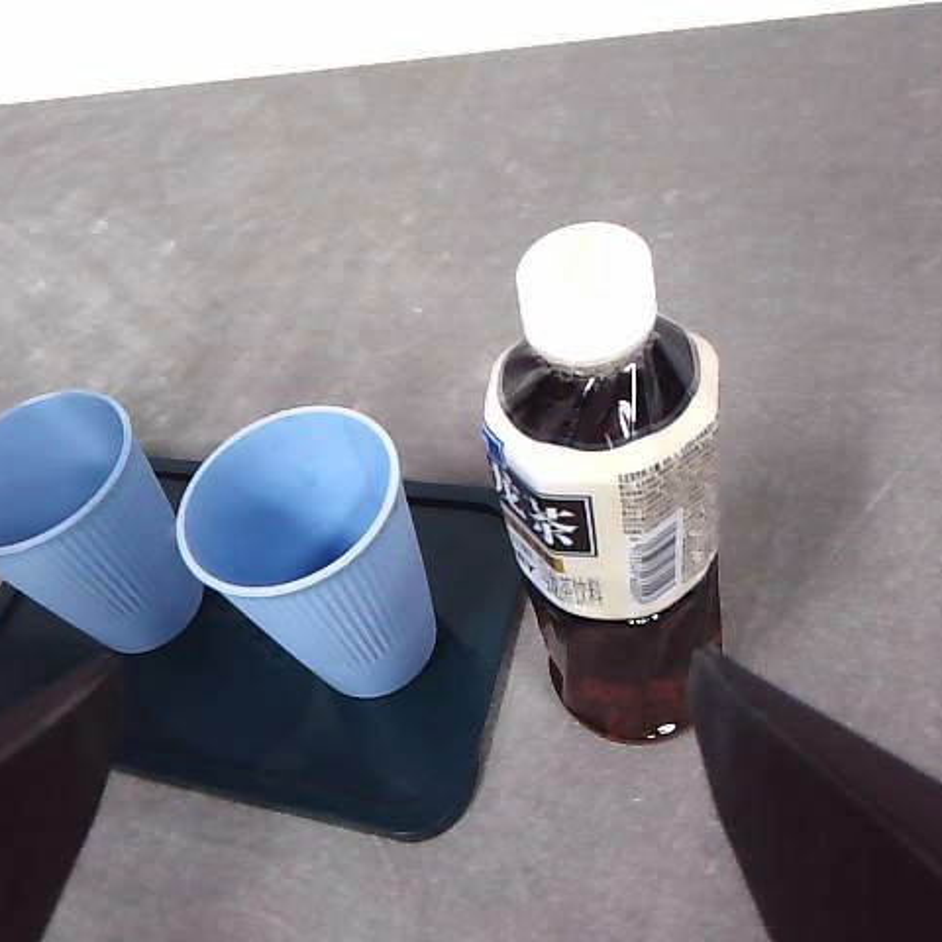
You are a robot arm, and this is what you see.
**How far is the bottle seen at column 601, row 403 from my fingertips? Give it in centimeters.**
10.8 cm

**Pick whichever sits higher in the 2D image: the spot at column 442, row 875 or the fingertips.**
the fingertips

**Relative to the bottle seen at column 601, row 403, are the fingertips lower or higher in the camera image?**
lower

